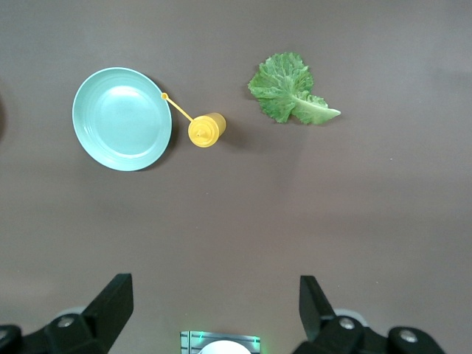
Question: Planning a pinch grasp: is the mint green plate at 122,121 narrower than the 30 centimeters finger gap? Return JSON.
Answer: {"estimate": true}

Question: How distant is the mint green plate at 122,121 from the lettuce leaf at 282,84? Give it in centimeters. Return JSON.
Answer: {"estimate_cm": 32.5}

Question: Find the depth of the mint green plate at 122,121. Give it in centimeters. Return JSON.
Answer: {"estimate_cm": 57.3}

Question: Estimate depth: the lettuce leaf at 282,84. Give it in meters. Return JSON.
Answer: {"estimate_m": 0.528}

